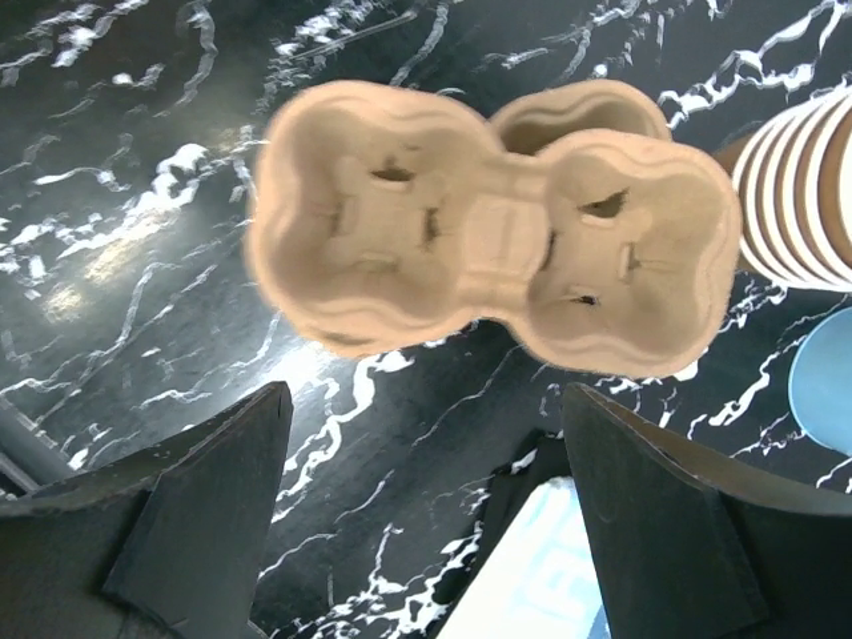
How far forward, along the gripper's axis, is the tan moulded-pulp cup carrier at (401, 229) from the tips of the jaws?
Approximately 122 mm

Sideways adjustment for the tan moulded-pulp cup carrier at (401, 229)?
Left: 13 mm

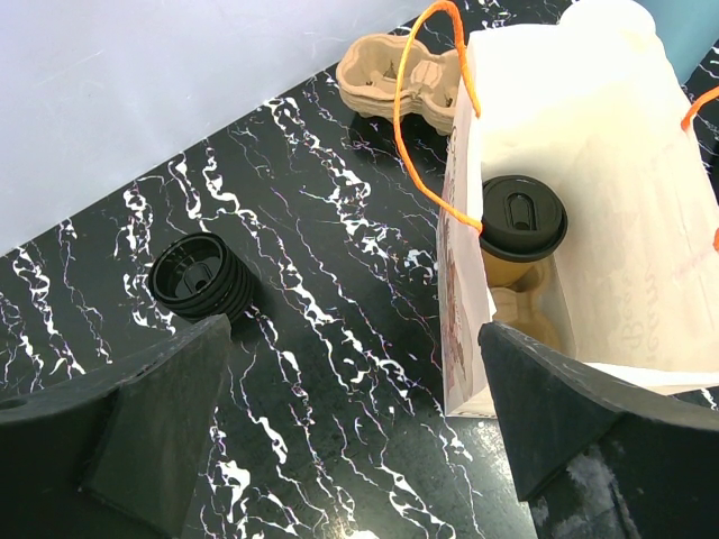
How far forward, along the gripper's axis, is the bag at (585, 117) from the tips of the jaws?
Approximately 219 mm

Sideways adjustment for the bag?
Right: 169 mm

